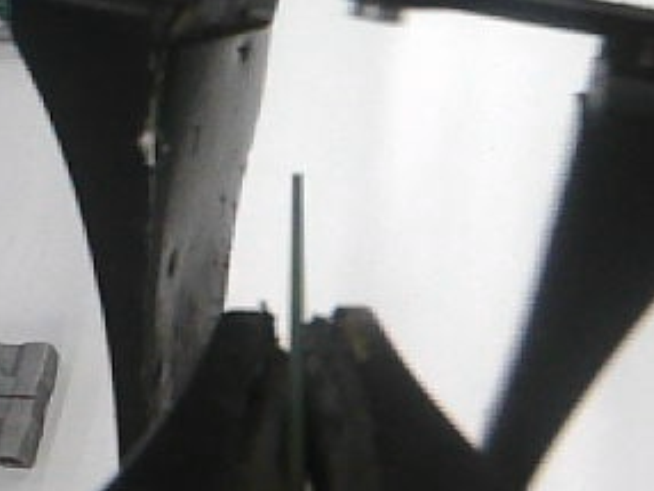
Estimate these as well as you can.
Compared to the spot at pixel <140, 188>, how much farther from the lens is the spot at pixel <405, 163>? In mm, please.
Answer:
257
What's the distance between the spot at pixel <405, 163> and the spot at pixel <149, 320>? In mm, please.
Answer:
257
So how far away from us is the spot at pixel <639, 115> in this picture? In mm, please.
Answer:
126
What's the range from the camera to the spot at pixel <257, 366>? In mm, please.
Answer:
113
